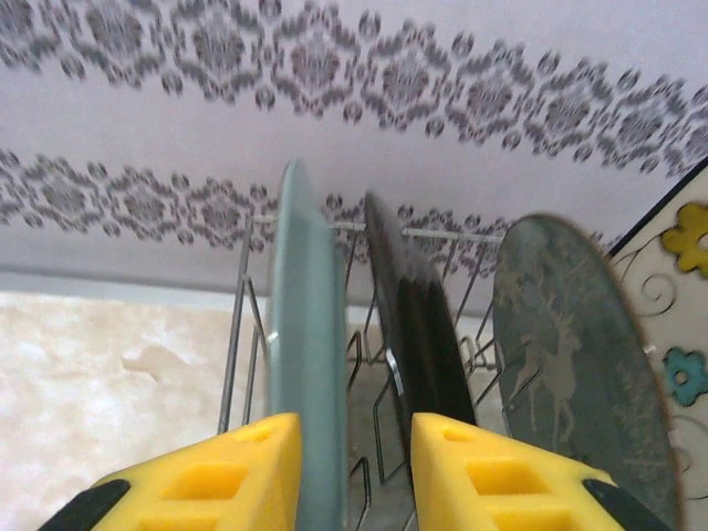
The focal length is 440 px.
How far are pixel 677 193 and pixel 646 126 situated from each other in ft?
0.205

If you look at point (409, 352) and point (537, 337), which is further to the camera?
point (537, 337)

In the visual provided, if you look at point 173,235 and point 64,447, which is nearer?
point 64,447

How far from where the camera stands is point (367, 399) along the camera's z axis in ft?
1.136

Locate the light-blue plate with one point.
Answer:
(304,365)

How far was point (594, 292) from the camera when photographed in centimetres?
20.0

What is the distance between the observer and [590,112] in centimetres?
30.6

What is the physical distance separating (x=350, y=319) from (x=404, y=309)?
25.6 cm

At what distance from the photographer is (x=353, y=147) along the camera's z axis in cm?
31.8

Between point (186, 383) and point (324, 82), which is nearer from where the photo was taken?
point (324, 82)

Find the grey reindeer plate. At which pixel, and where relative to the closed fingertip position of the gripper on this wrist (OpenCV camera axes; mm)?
(575, 354), offset (124, 12, 151)

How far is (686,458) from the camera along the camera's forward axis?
10.09 inches

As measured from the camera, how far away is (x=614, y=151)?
1.078 feet

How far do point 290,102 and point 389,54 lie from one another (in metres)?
0.072

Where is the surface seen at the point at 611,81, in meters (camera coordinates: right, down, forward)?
(0.174, -0.128, 0.291)

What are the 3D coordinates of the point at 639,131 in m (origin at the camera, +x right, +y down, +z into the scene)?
(0.211, -0.103, 0.318)

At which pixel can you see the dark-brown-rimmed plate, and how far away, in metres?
(415, 332), 0.149 metres

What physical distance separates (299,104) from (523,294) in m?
0.201

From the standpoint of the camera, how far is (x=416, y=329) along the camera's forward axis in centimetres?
15.0

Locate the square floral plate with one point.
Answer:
(680, 321)

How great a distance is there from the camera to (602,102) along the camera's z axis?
30.1 centimetres
